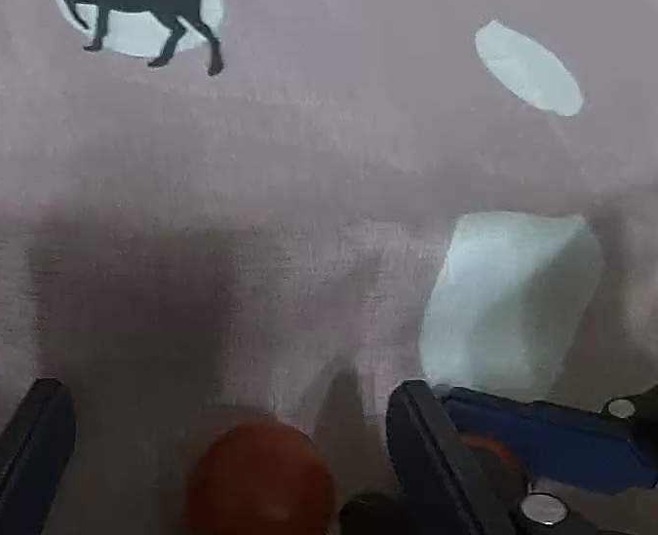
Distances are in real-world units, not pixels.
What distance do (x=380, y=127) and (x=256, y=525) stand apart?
0.501 ft

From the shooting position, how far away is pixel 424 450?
98mm

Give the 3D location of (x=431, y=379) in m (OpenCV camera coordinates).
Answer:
(0.028, 0.030, 0.159)

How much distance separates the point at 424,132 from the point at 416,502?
158 millimetres

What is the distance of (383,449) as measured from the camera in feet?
0.47

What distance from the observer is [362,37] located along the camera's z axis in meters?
0.25

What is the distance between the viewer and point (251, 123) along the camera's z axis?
191 millimetres

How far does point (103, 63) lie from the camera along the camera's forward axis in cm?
18.3

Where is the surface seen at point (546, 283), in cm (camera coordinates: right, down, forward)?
(6.4, 0.5, 16.8)

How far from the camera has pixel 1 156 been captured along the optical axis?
0.461 ft

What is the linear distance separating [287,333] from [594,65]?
0.957ft

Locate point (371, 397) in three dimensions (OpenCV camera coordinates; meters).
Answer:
(0.011, 0.032, 0.148)

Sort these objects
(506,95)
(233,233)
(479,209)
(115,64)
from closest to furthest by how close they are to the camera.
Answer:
(233,233)
(115,64)
(479,209)
(506,95)

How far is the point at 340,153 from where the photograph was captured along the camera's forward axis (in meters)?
0.20

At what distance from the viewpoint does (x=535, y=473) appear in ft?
0.46

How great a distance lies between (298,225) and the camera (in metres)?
0.14

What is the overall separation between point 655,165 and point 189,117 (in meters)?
0.24

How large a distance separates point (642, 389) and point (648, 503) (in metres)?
0.04

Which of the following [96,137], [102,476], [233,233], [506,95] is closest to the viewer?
[102,476]

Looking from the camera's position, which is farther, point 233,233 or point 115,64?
point 115,64

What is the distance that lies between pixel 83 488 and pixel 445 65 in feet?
0.76

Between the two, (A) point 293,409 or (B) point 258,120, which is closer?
(A) point 293,409

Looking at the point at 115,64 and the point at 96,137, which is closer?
the point at 96,137
